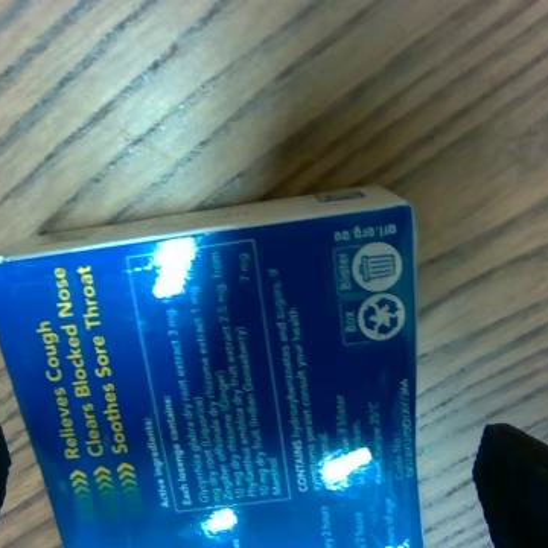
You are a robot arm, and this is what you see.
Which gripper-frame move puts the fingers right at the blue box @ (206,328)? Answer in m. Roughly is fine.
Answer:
left: 0.01 / up: 0.02 / forward: 0.01
